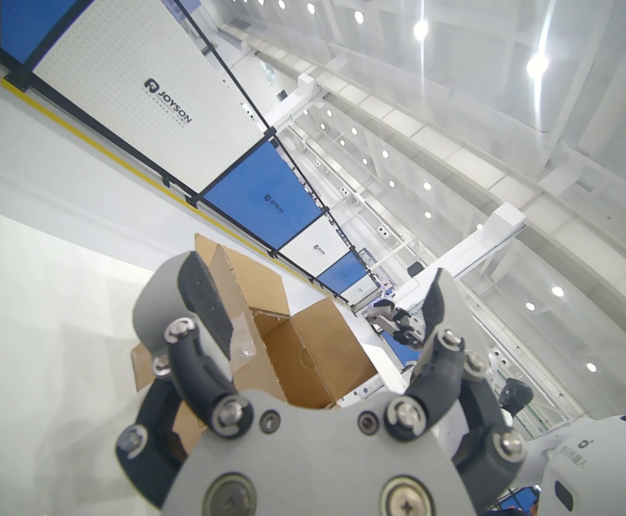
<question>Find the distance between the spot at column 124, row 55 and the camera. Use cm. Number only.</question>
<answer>149</answer>
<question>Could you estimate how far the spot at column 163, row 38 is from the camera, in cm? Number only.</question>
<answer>153</answer>
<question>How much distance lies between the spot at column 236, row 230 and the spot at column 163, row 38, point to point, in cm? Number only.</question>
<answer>193</answer>
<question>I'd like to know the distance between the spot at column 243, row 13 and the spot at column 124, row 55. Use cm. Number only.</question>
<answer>894</answer>
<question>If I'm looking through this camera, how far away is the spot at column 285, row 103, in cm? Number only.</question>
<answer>684</answer>
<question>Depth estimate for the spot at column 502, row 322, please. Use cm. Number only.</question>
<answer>636</answer>
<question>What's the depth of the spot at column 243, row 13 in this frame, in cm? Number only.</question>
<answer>722</answer>
